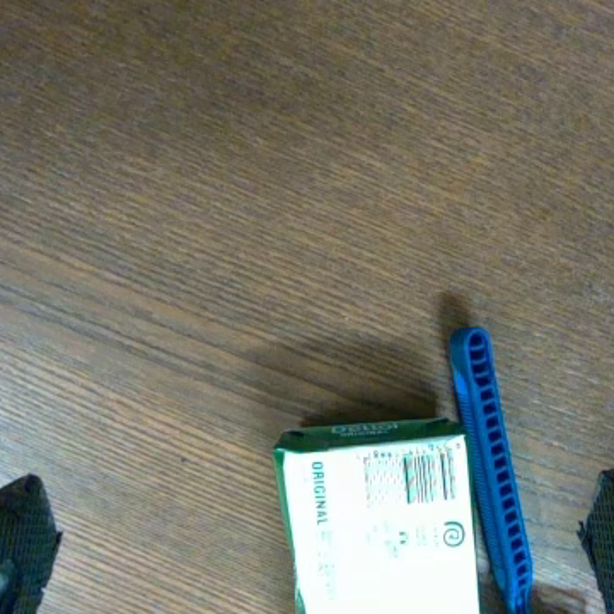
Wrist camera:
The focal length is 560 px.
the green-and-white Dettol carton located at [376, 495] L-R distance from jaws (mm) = 15 right
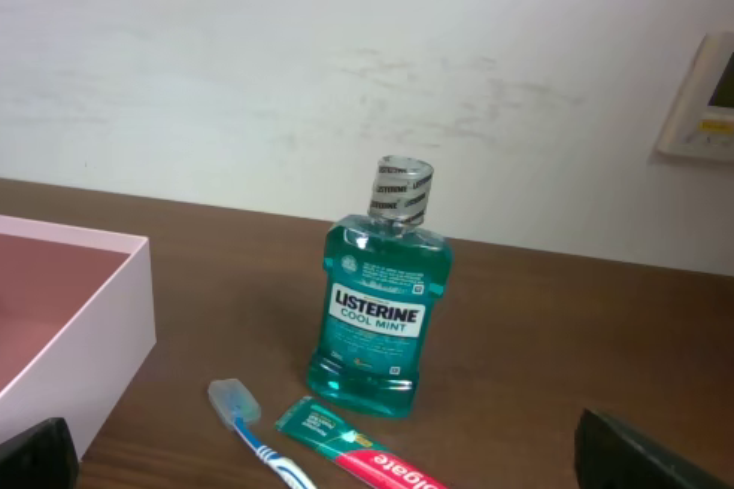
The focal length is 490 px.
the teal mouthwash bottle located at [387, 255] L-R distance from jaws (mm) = 44 right
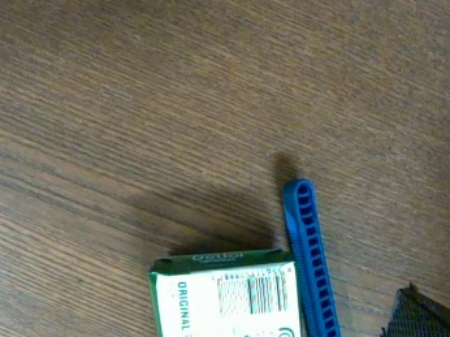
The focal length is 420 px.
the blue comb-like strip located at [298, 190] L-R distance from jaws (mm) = 46 right
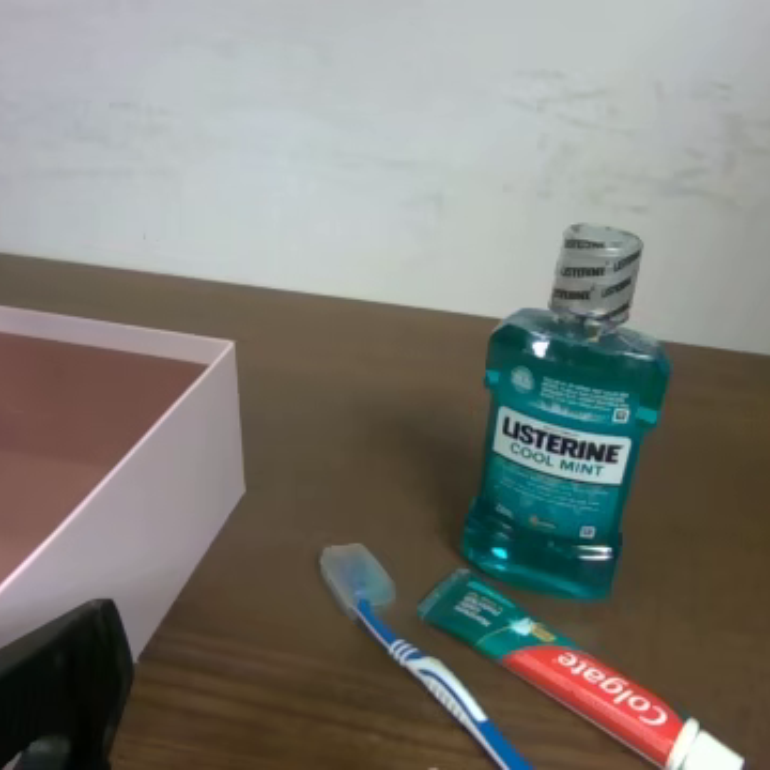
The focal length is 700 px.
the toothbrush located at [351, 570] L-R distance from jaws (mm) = 54 left
